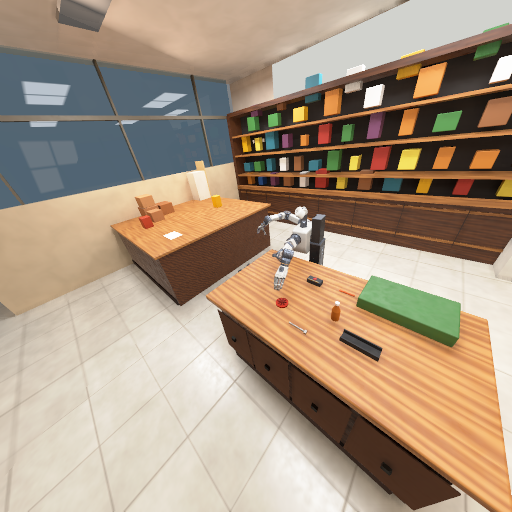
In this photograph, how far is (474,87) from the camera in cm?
224.6

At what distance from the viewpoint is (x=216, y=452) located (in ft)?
4.309

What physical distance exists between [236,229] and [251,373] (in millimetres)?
2032

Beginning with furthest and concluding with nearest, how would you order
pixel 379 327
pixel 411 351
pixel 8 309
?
1. pixel 8 309
2. pixel 379 327
3. pixel 411 351

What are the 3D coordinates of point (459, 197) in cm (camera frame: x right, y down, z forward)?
(284.6, -81.8, 253.0)

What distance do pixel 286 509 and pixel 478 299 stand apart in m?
2.855

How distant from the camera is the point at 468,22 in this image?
2.150m

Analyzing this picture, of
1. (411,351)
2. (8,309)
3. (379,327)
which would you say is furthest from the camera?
(8,309)

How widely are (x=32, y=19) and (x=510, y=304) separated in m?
6.003

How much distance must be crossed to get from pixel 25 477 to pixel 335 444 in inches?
88.86

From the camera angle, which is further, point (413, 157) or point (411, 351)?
point (413, 157)

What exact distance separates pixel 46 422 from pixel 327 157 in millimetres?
5208

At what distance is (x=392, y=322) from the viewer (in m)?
1.129

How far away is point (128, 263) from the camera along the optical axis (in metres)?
3.808

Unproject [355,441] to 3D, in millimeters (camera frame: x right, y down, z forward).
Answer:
(570, 1062, 1035)

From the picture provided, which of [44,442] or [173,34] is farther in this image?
[173,34]

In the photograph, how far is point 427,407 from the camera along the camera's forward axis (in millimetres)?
776

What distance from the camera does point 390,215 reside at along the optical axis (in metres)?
3.147

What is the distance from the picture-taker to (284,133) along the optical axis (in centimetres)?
407.1

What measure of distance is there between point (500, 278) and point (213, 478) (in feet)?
12.643

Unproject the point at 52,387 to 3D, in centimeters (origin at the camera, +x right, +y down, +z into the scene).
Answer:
(-207.6, 134.2, 184.5)

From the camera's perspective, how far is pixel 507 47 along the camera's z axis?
2001 millimetres

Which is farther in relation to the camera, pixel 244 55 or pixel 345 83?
pixel 244 55
